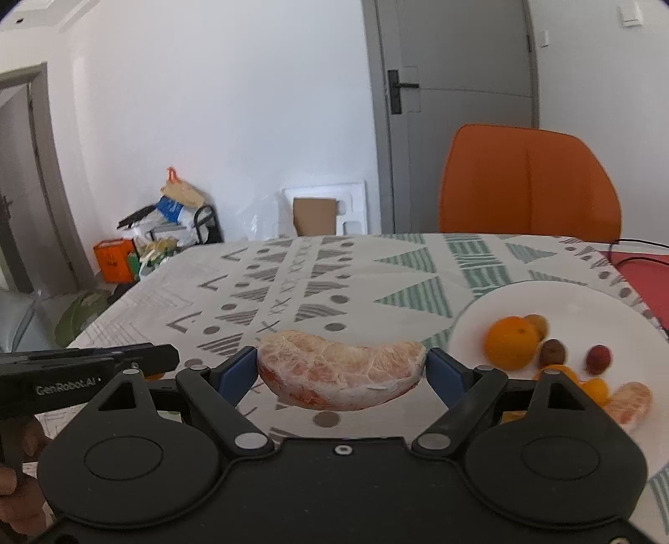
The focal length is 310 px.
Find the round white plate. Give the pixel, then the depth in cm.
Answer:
(556, 301), 23.2 cm

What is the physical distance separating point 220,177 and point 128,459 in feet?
6.189

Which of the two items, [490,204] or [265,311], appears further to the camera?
[490,204]

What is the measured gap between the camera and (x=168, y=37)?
125.4 cm

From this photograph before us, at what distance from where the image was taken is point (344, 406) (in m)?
0.107

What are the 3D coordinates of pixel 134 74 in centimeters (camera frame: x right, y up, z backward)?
(-137.9, 132.8, -137.4)

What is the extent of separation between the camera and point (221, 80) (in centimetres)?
139.5

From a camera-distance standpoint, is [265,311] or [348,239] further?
[348,239]

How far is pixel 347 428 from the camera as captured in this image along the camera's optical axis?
0.192m

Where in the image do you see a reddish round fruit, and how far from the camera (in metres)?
(598,358), 0.175 metres

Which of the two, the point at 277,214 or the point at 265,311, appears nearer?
the point at 265,311

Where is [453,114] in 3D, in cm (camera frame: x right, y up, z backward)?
(54.7, 80.9, -133.6)

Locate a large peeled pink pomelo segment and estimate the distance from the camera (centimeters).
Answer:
(341, 372), 11.2 centimeters

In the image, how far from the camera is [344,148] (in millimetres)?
1520

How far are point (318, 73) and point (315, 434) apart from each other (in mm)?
1616

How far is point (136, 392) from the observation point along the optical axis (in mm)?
68

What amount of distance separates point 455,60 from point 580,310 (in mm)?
1501

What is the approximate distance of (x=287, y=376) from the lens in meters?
0.112

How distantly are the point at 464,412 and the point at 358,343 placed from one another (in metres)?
0.196

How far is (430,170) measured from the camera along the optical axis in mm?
1499
